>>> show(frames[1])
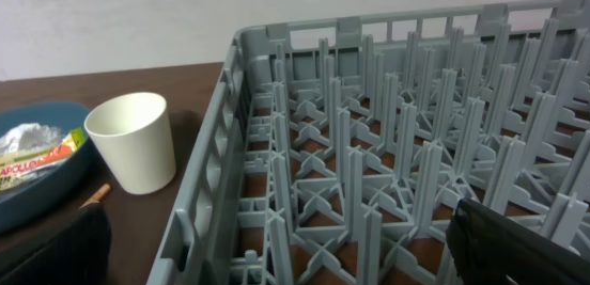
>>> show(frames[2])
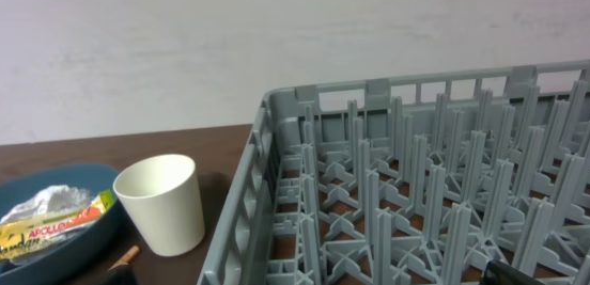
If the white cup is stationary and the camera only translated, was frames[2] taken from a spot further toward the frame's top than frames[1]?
yes

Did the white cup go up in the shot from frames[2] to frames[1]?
yes

